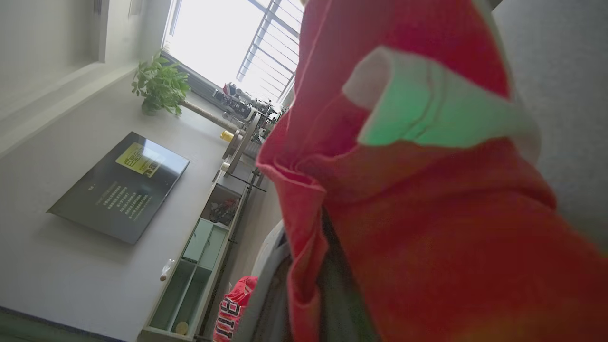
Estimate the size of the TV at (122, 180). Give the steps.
Real span ≈ 105.0 cm
Edge pixels: (91, 228), (149, 140)
Span in the image = sqrt((149 - 91)^2 + (228 - 140)^2) = 105 px
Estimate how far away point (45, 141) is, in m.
2.039
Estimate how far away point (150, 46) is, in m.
2.806
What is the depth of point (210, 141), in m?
2.982
